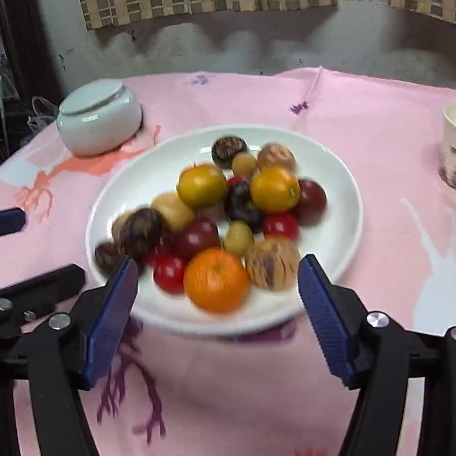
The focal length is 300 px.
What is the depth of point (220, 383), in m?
0.177
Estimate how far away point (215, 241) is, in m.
0.234
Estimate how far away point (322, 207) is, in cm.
25.5
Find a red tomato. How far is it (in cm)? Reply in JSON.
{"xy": [169, 269], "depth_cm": 22.3}
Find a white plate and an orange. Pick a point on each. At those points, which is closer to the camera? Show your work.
White plate: pixel (153, 174), depth ≈ 34.9 cm
Orange: pixel (216, 283), depth ≈ 19.6 cm
Comparison: 19.6 < 34.9
Closer to the camera: orange
